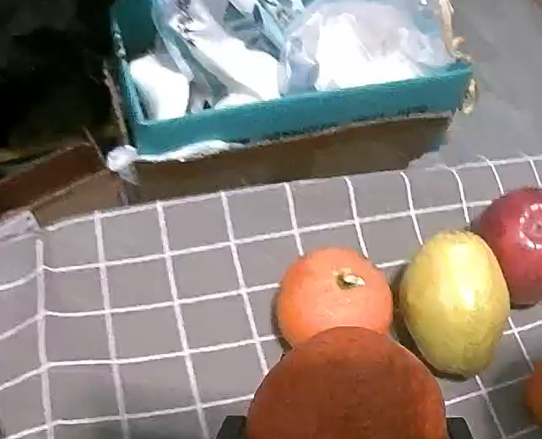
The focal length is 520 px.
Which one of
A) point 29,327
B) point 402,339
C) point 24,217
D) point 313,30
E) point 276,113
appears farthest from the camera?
point 24,217

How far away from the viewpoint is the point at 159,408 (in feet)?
0.826

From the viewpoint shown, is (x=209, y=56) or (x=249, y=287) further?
(x=209, y=56)

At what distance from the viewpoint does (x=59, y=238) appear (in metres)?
0.305

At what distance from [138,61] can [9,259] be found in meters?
0.321

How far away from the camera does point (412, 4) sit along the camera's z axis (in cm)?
47.3

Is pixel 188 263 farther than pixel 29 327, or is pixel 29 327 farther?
pixel 188 263

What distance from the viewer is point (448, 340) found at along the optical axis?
0.254 m

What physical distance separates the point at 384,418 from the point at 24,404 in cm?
22.1

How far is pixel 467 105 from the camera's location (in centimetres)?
55.9

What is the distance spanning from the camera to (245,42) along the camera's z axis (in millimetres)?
511

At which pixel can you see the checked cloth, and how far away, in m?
(143,318), 0.286 m

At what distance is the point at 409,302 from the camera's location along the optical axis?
271mm

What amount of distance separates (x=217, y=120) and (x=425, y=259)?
0.247 meters

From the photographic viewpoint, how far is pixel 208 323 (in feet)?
0.952

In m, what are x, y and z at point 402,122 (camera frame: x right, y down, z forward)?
(0.136, -0.105, 0.531)

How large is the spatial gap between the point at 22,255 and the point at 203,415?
15.2cm

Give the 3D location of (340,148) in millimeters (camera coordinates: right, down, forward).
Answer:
(70, -74, 528)
